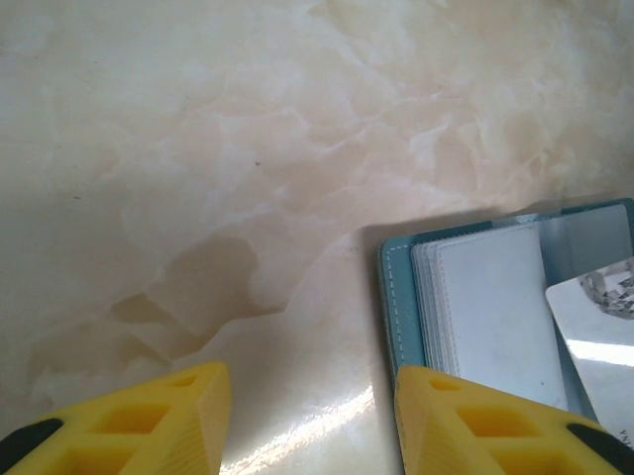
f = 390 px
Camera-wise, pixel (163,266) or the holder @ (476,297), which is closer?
pixel (163,266)
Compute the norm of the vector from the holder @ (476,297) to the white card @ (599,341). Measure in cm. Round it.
6
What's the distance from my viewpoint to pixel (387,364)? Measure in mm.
132
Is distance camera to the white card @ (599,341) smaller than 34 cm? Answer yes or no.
Yes.
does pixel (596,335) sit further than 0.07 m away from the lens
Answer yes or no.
Yes.
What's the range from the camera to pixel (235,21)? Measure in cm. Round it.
12
